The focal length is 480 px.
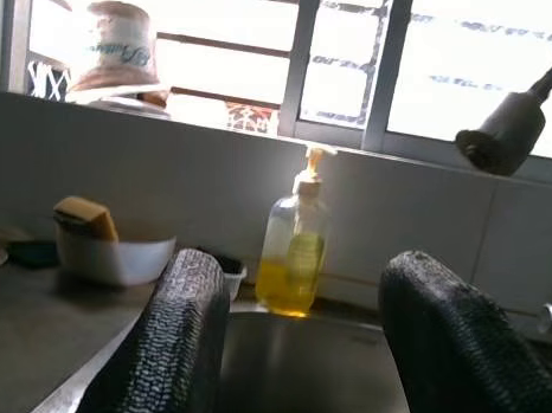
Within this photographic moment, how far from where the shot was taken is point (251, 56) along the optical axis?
0.98 m

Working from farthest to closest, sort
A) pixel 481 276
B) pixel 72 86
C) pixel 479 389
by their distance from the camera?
1. pixel 72 86
2. pixel 481 276
3. pixel 479 389

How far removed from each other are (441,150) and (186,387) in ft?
2.10

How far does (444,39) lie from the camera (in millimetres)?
657

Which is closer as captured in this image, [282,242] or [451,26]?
[282,242]

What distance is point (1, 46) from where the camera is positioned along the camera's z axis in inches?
28.13

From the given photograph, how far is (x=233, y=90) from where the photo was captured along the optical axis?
39.06 inches

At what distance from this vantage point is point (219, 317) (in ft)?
0.28

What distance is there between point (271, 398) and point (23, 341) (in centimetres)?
27.7

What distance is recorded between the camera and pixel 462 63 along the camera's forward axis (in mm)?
661

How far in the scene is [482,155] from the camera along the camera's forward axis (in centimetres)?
35.1

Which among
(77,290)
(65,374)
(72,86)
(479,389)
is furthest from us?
(72,86)

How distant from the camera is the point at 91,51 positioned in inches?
33.72

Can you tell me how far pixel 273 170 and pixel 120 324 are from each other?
0.875 feet

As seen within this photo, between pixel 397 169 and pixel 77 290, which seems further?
pixel 397 169

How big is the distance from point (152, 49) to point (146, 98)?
111 millimetres

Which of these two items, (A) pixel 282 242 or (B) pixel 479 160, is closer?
(B) pixel 479 160

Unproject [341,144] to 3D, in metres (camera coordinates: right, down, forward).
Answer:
(0.090, -0.084, 0.674)

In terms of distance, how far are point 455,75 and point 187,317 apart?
67.1 centimetres

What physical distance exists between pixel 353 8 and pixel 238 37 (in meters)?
0.36

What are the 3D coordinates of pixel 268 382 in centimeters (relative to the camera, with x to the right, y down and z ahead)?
(-0.9, 19.8, 53.0)

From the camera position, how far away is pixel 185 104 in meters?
1.01

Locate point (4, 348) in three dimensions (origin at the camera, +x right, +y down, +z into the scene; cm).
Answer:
(-20.5, 10.7, 35.1)
